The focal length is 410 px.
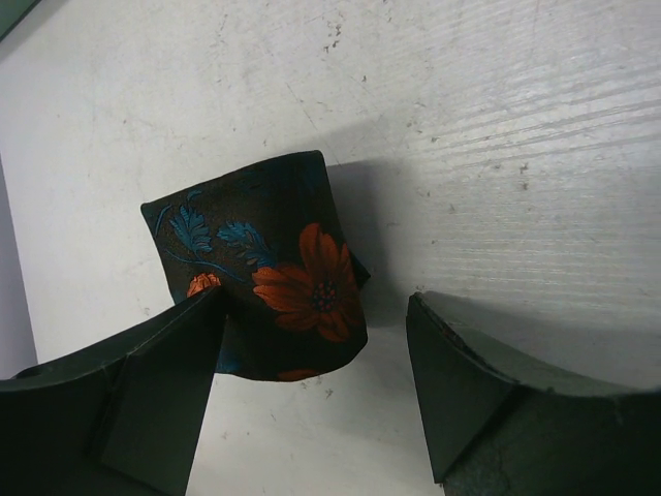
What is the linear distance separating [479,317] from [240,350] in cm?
8.3

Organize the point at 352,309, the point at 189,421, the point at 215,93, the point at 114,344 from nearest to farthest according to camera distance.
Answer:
the point at 114,344, the point at 189,421, the point at 352,309, the point at 215,93

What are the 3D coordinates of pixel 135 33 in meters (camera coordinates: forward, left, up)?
(0.247, 0.118, 0.135)

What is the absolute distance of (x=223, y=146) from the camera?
0.210m

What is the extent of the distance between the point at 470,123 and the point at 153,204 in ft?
0.372

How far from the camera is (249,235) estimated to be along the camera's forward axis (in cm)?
13.0

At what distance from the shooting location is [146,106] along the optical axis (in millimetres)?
250

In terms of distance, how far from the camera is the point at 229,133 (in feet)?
0.673

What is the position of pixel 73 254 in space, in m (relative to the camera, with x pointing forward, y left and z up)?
(0.358, 0.226, -0.002)

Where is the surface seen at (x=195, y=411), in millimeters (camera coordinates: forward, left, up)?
(118, 39, -46)

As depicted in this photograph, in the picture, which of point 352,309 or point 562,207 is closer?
point 562,207

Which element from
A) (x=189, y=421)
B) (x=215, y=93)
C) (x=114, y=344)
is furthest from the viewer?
(x=215, y=93)

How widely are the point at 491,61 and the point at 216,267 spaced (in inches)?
4.32

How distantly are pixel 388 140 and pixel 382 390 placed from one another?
10.0cm

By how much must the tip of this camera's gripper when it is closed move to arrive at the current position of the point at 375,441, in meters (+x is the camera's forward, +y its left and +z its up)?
(0.024, -0.025, -0.064)

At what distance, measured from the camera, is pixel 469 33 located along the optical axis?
0.127 meters

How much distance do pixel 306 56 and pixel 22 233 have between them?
0.437 meters

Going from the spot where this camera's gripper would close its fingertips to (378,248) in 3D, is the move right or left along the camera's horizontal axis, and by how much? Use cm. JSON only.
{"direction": "right", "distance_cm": 2.5}

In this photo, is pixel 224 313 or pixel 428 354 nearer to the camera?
pixel 428 354

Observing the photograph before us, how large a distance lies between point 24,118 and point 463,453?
476mm

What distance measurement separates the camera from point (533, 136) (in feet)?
0.394

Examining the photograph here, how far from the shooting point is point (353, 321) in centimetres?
14.2

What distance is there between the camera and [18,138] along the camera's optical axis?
409 millimetres

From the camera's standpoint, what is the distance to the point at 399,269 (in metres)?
0.155

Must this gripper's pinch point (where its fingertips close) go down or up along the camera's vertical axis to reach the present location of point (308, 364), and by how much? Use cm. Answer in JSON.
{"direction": "down", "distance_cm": 2.0}

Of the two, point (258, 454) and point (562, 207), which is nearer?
point (562, 207)

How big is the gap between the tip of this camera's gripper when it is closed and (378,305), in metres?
0.029
